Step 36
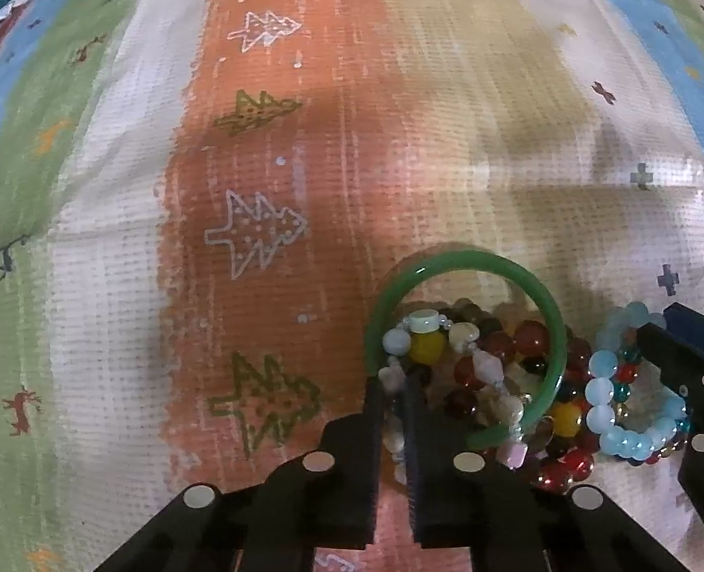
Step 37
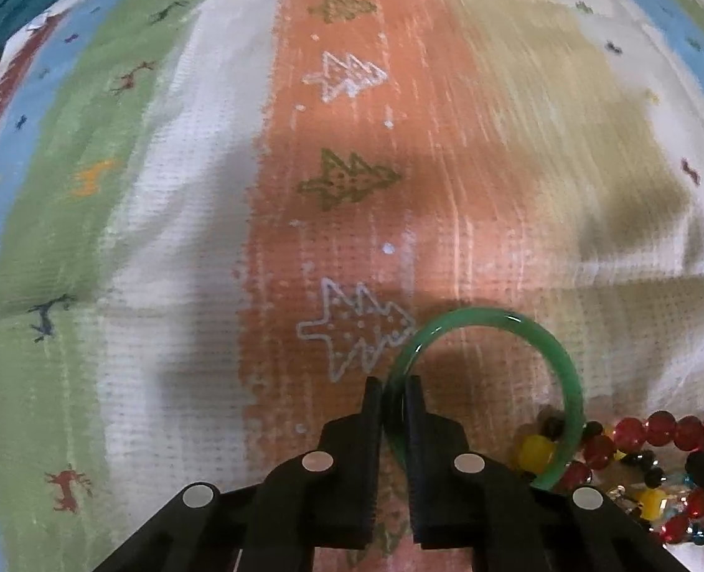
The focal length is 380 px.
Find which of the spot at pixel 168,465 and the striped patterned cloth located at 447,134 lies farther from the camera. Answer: The striped patterned cloth located at 447,134, I'd say.
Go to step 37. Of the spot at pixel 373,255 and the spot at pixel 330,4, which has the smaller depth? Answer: The spot at pixel 373,255 is nearer.
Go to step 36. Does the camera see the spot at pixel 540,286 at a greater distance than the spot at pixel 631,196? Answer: no
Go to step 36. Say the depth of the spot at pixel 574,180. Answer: Looks like 15.4 cm.
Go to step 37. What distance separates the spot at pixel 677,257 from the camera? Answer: Looks like 13.3 cm.
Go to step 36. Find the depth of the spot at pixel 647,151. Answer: That's 15.5 cm.
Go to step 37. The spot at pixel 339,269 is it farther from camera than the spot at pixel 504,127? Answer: no
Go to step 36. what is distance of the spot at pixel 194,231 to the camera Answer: The spot at pixel 194,231 sits about 15.0 cm away.
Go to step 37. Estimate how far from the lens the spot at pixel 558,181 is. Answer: Roughly 15.0 cm from the viewpoint.
